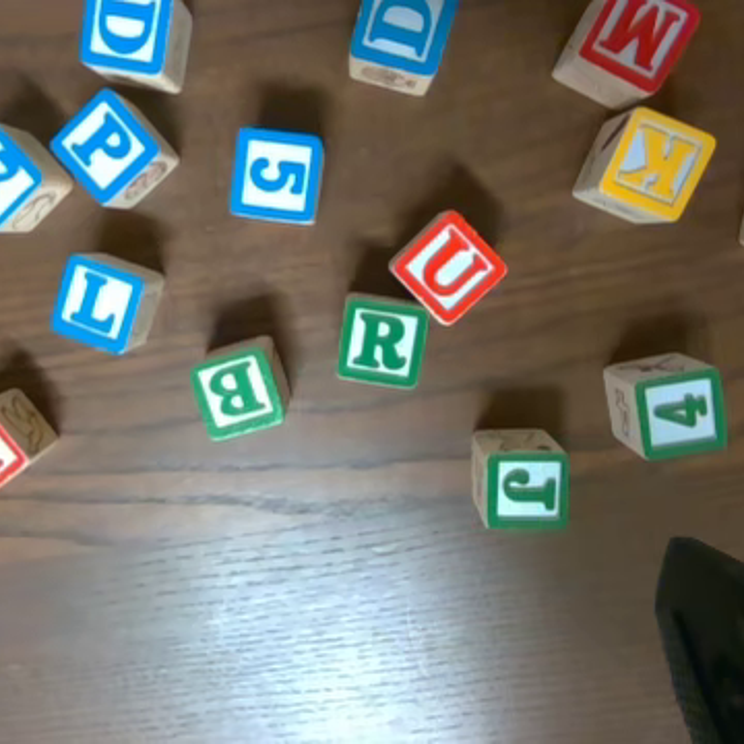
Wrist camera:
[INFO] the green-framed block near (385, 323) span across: 0.030 metres
